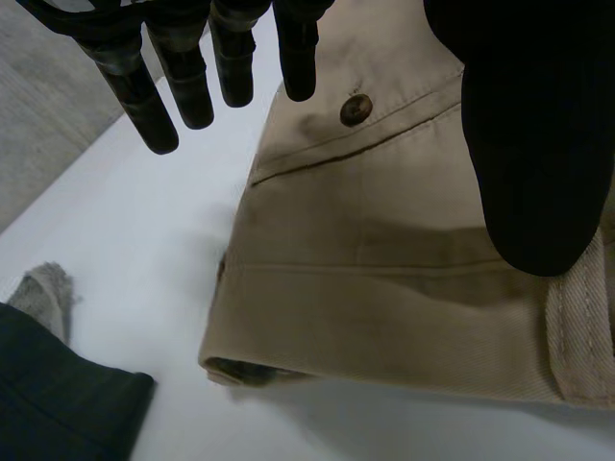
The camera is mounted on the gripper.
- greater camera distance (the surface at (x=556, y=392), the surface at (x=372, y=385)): the surface at (x=372, y=385)
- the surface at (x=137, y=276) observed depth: 23.2 centimeters
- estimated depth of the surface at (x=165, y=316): 19.6 centimeters
